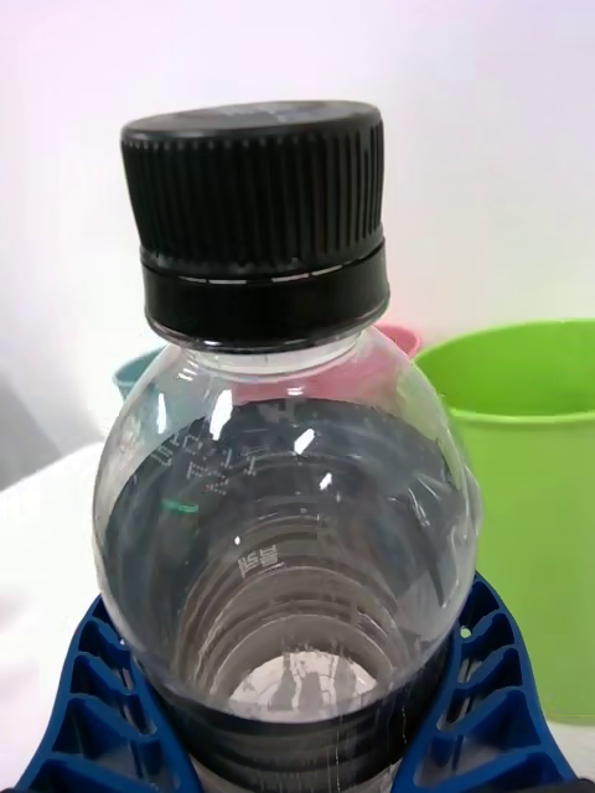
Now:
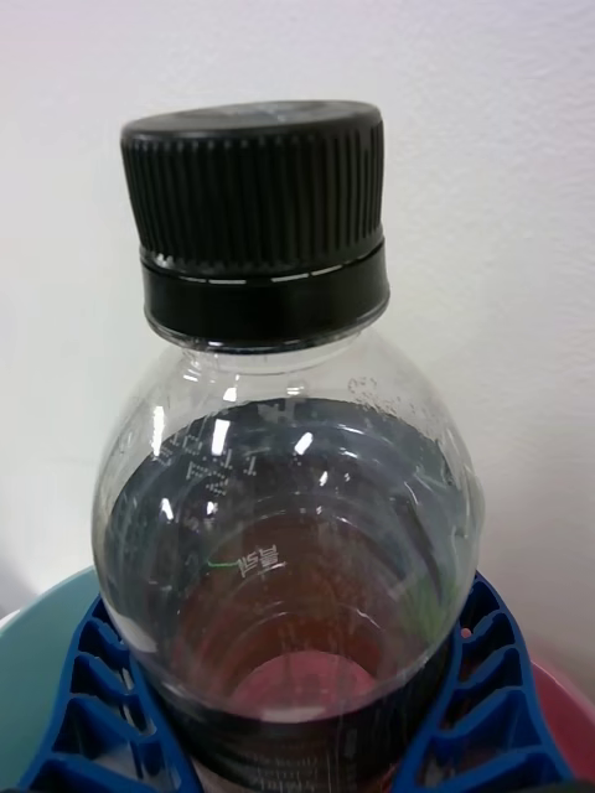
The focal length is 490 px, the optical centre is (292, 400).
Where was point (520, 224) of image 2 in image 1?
[391, 124]
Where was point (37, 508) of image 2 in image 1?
[125, 340]
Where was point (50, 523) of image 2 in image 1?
[134, 350]
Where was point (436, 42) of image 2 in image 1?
[362, 51]
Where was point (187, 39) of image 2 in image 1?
[264, 41]
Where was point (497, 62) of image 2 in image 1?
[383, 60]
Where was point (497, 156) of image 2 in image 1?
[383, 97]
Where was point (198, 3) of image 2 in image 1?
[271, 27]
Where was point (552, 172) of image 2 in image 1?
[401, 103]
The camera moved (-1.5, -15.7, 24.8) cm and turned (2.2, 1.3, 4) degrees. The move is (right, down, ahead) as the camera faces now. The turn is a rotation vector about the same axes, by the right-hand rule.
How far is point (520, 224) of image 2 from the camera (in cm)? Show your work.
In image 1: (391, 124)
Lens distortion: small
Without the rotation = (391, 124) rotated by (-2.2, -1.3, -4) degrees = (359, 144)
Parallax in x = 359 - 520 = -161 px
Pixels from centre = 359 - 292 = 67 px
Depth = (focal length * move right - pixels from centre * move ahead) / parallax = (490 * (-1.5) - 67 * 24.8) / (-161) = (-735 - 1661.6) / (-161) = -2396.6 / (-161) = 14.9 cm
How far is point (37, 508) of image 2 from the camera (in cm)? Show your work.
In image 1: (125, 340)
Lens distortion: small
Without the rotation = (125, 340) rotated by (-2.2, -1.3, -4) degrees = (110, 371)
Parallax in y = 371 - 508 = -137 px
Pixels from centre = 371 - 400 = -29 px
Depth = (focal length * move down - pixels from centre * move ahead) / parallax = (490 * (-15.7) - (-29) * 24.8) / (-137) = (-7693 - (-719.2)) / (-137) = -6973.8 / (-137) = 50.9 cm
